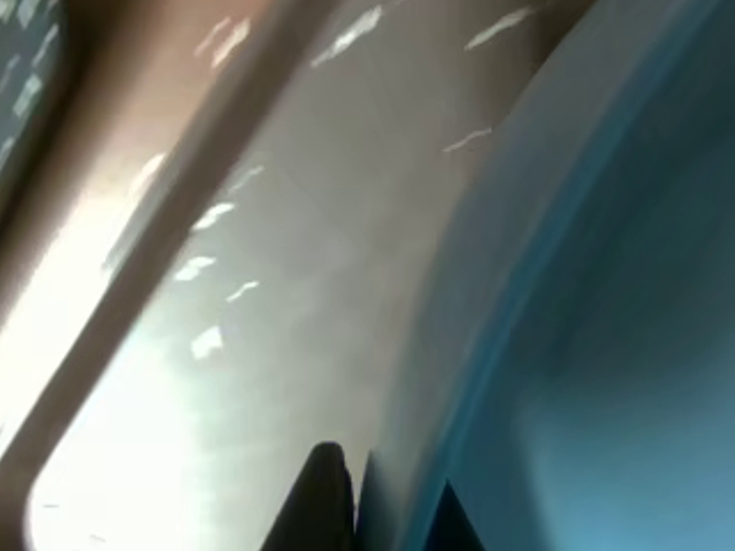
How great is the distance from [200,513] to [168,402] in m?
0.037

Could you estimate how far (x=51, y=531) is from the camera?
234mm

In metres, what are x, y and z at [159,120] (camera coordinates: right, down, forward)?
(-0.059, -0.044, 0.207)

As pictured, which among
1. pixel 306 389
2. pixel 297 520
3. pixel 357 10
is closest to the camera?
pixel 297 520

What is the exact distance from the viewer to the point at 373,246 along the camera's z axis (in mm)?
215

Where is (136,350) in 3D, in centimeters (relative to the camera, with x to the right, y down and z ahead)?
(-6.8, 2.2, 22.1)

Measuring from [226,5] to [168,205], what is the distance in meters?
0.058

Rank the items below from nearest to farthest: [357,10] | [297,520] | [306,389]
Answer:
[297,520], [357,10], [306,389]

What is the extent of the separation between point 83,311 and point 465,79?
0.422 ft

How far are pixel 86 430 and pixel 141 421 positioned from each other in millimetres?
17

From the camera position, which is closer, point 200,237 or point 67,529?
point 200,237

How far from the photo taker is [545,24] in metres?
0.202

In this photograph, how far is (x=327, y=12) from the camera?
0.198 m

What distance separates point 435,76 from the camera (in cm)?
20.4

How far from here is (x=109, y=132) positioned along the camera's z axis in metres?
0.207

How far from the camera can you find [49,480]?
23.0 cm

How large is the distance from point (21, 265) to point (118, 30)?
0.073 m

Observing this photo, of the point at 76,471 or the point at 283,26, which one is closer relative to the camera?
the point at 283,26

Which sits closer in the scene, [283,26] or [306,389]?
[283,26]

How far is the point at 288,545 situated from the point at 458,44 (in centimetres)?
16.2

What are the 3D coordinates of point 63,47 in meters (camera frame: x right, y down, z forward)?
(-0.084, -0.063, 0.200)

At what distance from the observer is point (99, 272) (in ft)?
0.707

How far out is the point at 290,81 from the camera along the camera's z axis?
202 millimetres
